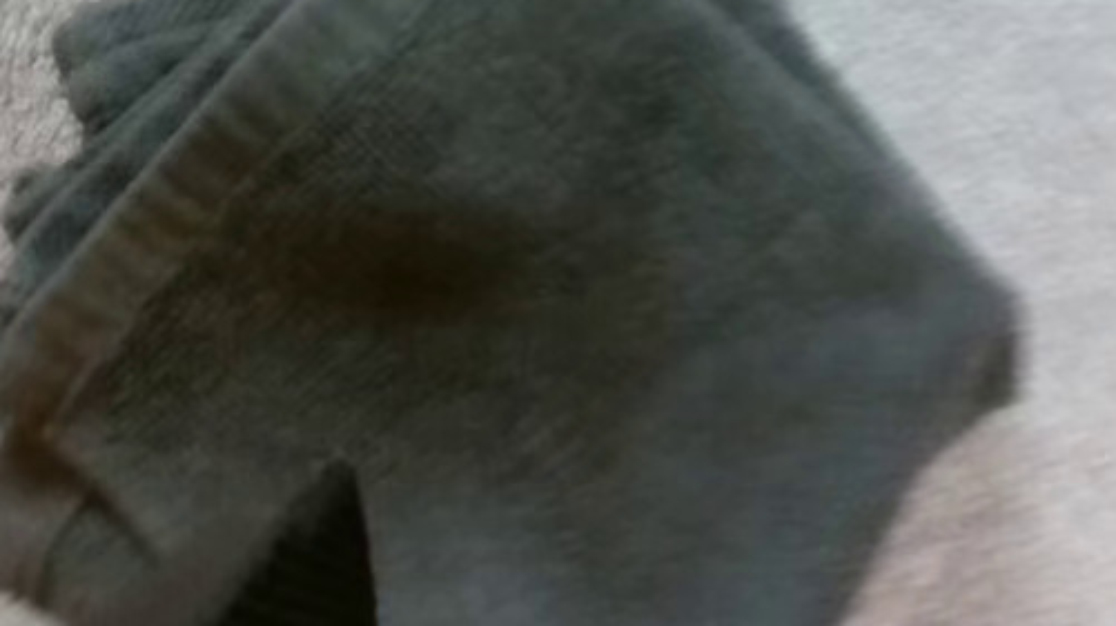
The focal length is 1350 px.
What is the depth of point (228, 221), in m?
0.23
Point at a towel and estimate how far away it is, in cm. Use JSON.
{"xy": [491, 201], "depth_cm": 22.6}
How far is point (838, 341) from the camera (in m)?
0.24
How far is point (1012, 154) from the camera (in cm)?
30.2
